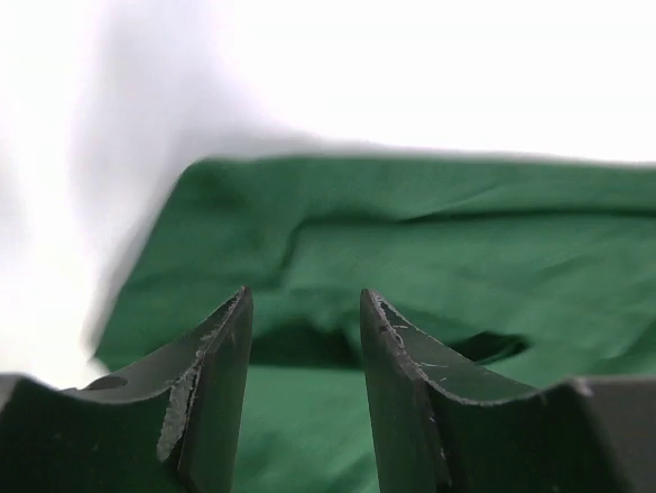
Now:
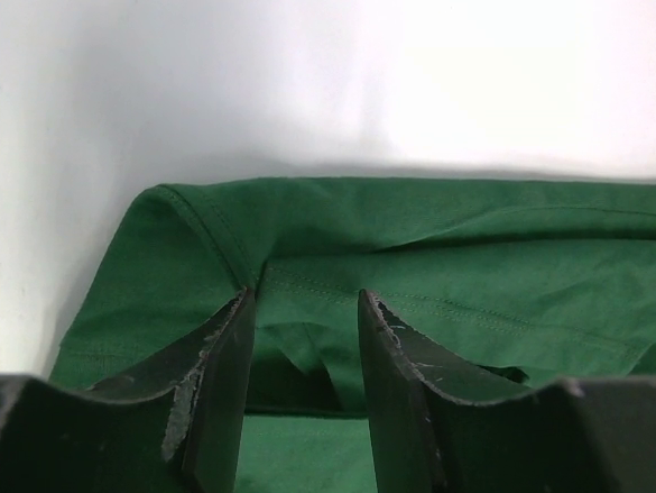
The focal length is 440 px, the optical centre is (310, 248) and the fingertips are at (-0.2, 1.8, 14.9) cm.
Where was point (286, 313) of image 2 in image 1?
[313, 274]
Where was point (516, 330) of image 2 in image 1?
[520, 300]
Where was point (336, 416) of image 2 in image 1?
[355, 371]
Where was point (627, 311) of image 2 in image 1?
[625, 285]
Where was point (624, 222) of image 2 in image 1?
[620, 201]
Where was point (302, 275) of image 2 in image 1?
[326, 243]
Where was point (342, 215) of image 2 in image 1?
[364, 188]
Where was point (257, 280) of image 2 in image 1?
[289, 243]
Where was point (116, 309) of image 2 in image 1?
[164, 270]
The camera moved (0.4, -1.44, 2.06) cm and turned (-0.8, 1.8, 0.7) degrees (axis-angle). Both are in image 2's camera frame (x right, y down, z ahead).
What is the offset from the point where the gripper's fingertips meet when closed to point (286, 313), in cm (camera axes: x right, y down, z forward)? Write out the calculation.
In image 1: (313, 274)
Lens distortion: small
Corrected for the turn = (313, 274) rotated by (0.8, -1.8, -0.7) degrees = (299, 268)
Shift in y = 268 - 313 = -45 px
Pixels from centre = 268 - 248 = 20 px
Depth = (focal length * move down - pixels from centre * move ahead) / shift = (440 * (-1.44) - 20 * 2.06) / (-45) = (-633.6 - 41.2) / (-45) = -674.8 / (-45) = 15.0 cm
Right of the camera = (x - centre x) * depth / focal length = (286 - 310) * 15.0 / 440 = -0.8 cm
Down from the camera = (y - centre y) * depth / focal length = (313 - 248) * 15.0 / 440 = 2.2 cm
From the fingertips = (right, down, depth) - fingertips = (-0.8, 2.2, 15.0) - (-0.2, 1.8, 14.9) = (-0.6, 0.4, 0.1) cm
Would the fingertips close on that exact spot? yes
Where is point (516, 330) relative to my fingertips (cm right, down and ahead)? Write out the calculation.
In image 1: (520, 300)
Lens distortion: small
Corrected for the turn = (520, 300) rotated by (0.8, -1.8, -0.7) degrees = (504, 291)
Shift in y = 291 - 330 = -39 px
Pixels from centre = 291 - 248 = 43 px
Depth = (focal length * move down - pixels from centre * move ahead) / shift = (440 * (-1.44) - 43 * 2.06) / (-39) = (-633.6 - 88.58) / (-39) = -722.18 / (-39) = 18.5 cm
Right of the camera = (x - centre x) * depth / focal length = (516 - 310) * 18.5 / 440 = 8.7 cm
Down from the camera = (y - centre y) * depth / focal length = (330 - 248) * 18.5 / 440 = 3.4 cm
From the fingertips = (right, down, depth) - fingertips = (8.7, 3.4, 18.5) - (-0.2, 1.8, 14.9) = (8.9, 1.6, 3.6) cm
Would the fingertips close on that exact spot? no
